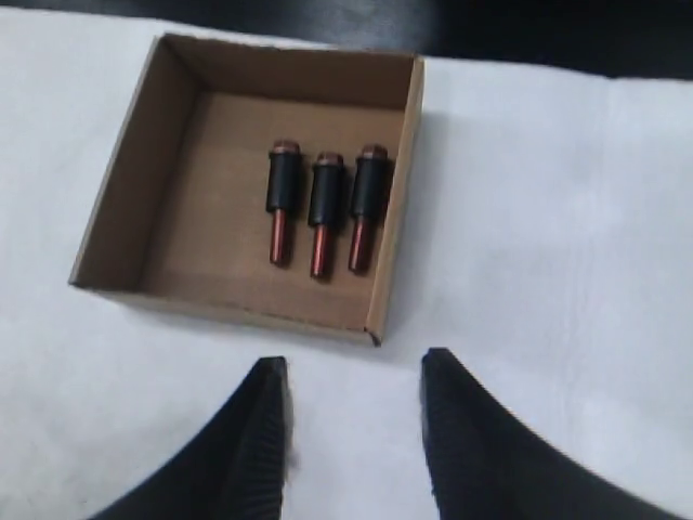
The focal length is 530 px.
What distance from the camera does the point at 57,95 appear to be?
0.347 meters

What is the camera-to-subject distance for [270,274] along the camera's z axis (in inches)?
11.50

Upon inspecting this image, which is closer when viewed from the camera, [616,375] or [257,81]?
[616,375]

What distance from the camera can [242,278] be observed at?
0.961ft

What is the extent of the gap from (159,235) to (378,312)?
143mm

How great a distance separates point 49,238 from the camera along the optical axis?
1.028ft

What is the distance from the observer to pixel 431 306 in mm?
275

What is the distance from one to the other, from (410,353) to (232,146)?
0.160 meters

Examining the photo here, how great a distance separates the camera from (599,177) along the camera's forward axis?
283 millimetres

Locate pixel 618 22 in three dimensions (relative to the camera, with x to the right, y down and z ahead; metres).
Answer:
(0.161, -0.129, 0.322)

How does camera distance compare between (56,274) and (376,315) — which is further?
(56,274)

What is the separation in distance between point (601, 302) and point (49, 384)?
0.287m

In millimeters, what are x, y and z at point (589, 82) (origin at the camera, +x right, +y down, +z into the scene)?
(137, -88, 307)

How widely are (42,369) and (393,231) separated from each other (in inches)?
7.98

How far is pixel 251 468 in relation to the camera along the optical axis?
8.7cm

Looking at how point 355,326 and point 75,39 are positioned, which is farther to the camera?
point 75,39

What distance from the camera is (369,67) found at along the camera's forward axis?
0.280 metres

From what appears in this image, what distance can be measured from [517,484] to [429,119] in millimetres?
265

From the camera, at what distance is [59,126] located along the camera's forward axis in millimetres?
339

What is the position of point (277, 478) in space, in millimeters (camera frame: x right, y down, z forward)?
(-14, 47, 105)

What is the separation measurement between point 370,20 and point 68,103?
0.664ft
